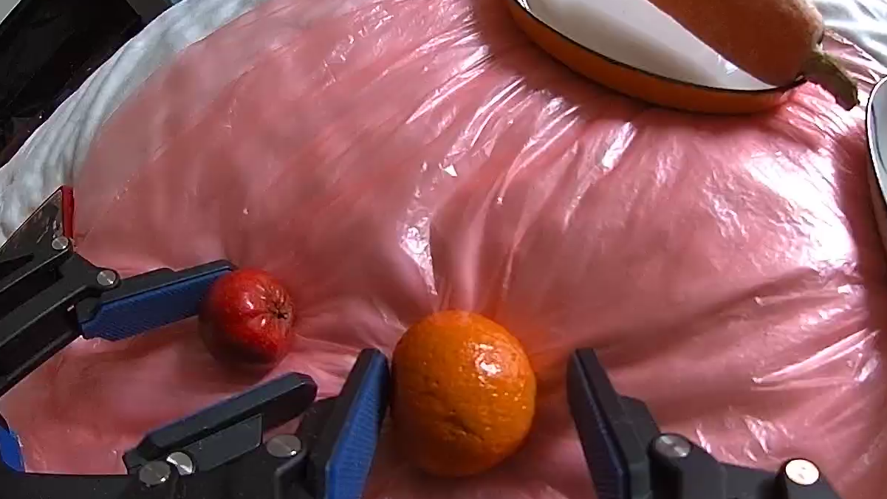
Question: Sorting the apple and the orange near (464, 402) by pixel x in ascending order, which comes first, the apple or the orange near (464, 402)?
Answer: the apple

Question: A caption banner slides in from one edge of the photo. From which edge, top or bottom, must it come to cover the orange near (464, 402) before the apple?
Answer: bottom

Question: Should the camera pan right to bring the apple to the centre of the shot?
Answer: no

